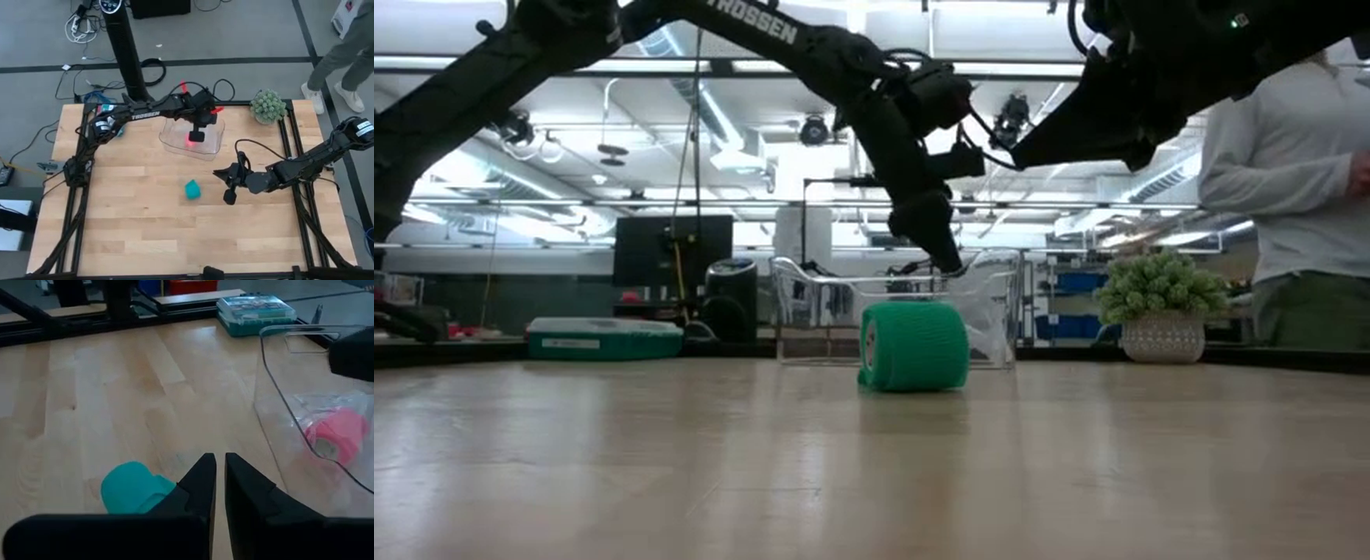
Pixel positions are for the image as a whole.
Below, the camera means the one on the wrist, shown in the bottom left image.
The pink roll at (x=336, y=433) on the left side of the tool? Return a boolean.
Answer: false
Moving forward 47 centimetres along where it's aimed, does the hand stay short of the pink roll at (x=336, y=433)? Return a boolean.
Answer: false
